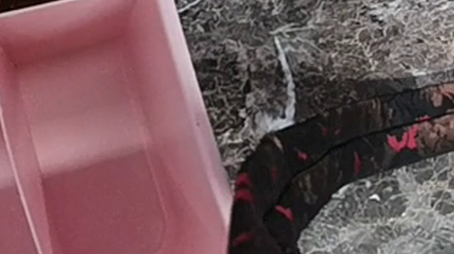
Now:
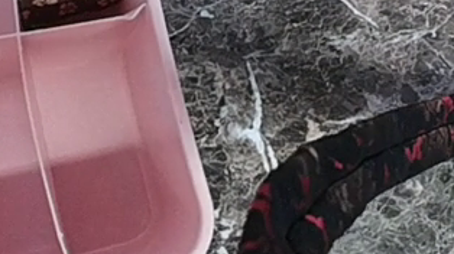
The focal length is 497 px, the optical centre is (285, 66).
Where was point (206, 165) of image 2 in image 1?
[230, 165]
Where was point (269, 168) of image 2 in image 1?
hidden
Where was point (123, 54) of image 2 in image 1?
[124, 35]
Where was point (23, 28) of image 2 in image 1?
out of view
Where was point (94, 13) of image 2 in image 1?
out of view
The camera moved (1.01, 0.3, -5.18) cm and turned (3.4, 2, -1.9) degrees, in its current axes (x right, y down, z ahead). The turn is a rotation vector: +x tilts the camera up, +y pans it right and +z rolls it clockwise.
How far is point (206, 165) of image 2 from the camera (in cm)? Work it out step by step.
Match in image 1: (230, 165)
Lens distortion: small
Corrected for the turn = (230, 165) rotated by (-3.4, -2, 1.9) degrees = (208, 194)
Parallax in y = 194 − 165 = 29 px
Pixels from centre = 194 − 66 = 128 px
Depth = (focal length × move down − pixels from centre × move ahead) ÷ parallax = (497 × 0.3 − 128 × (-5.18)) ÷ 29 = (149.1 − (-663.04)) ÷ 29 = 812.14 ÷ 29 = 28.0 cm
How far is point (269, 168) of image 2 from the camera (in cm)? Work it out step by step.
Match in image 1: hidden, so can't triangulate
Depth ≈ 30.1 cm
